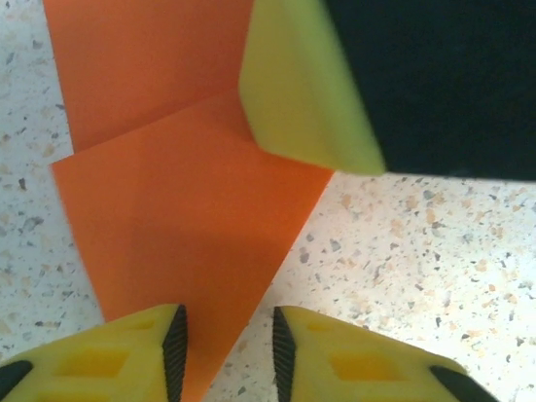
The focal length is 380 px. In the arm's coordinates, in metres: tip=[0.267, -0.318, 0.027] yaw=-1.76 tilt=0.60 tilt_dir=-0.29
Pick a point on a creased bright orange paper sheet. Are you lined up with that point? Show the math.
Creased bright orange paper sheet: at (189, 216)
Spot straight below the gripper: (226, 310)
Gap right in the picture ≈ -0.010 m
Gap up in the picture ≈ 0.028 m
Picture right, in the arm's axes = (cos(yaw), sin(yaw)) = (cos(-1.76), sin(-1.76)) = (-0.188, -0.982)
Picture up, in the arm's axes = (-sin(yaw), cos(yaw)) = (0.982, -0.188)
Move = gap right × picture right + gap up × picture up = -0.010 × (-0.188, -0.982) + 0.028 × (0.982, -0.188) = (0.029, 0.005) m
Target = tip + move = (0.267, -0.318) + (0.029, 0.005) = (0.296, -0.313) m
Distance to move = √(0.029² + 0.005²) = 0.029 m
Lined up (within 0.02 m)? 0.029 ≥ 0.02, so no
